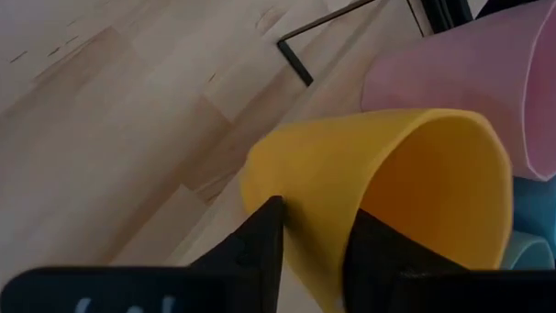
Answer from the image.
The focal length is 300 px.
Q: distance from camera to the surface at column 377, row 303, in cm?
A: Depth: 6.5 cm.
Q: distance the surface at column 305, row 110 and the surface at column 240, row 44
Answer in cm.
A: The distance is about 16.2 cm.
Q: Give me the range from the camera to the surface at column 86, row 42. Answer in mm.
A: The camera is 243 mm from the surface at column 86, row 42.
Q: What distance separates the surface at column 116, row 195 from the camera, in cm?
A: Around 27.0 cm.
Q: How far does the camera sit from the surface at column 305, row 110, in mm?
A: I'd estimate 189 mm.
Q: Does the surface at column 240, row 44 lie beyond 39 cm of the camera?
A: nope
